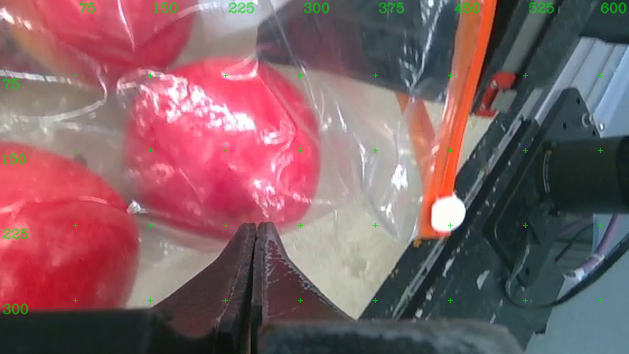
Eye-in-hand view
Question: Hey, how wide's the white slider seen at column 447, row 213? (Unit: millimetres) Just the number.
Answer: 16

